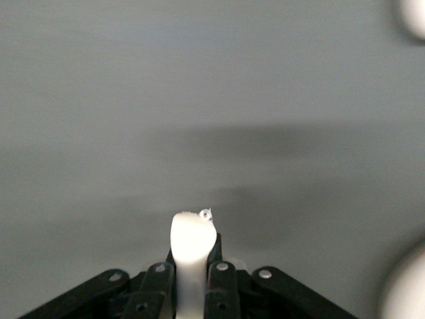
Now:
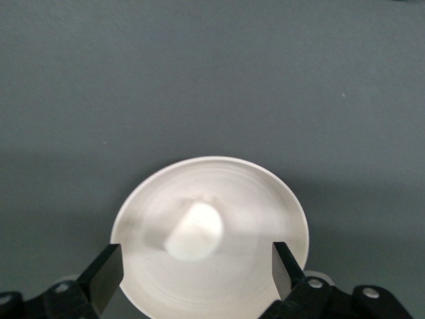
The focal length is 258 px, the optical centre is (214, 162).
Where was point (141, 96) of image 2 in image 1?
[390, 177]
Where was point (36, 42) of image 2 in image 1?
[304, 150]
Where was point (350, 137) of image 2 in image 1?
out of view
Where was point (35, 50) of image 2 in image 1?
[302, 157]
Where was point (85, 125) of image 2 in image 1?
[339, 211]
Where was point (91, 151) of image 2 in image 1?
[341, 231]
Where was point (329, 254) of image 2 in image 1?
out of view
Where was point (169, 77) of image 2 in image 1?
[416, 156]
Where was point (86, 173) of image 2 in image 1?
[334, 249]
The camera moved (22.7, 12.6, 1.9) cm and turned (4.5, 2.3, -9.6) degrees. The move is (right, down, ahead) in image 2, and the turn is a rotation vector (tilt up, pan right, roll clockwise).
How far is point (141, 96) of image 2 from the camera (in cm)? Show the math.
Match in image 1: (390, 177)
Lens distortion: small
Without the rotation = (390, 177) rotated by (-4.5, -2.3, 9.6) degrees = (371, 225)
Shift in x = 371 − 141 = 230 px
Pixels from centre = 371 − 214 = 157 px
Depth = (focal length × move right − pixels from centre × move ahead) / shift = (258 × 22.7 − 157 × 1.9) / 230 = (5856.6 − 298.3) / 230 = 5558.3 / 230 = 24.2 cm
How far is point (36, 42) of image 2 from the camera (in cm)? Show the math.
Match in image 1: (304, 150)
Lens distortion: small
Without the rotation = (304, 150) rotated by (-4.5, -2.3, 9.6) degrees = (292, 184)
Shift in x = 292 − 36 = 256 px
Pixels from centre = 292 − 214 = 78 px
Depth = (focal length × move right − pixels from centre × move ahead) / shift = (258 × 22.7 − 78 × 1.9) / 256 = (5856.6 − 148.2) / 256 = 5708.4 / 256 = 22.3 cm
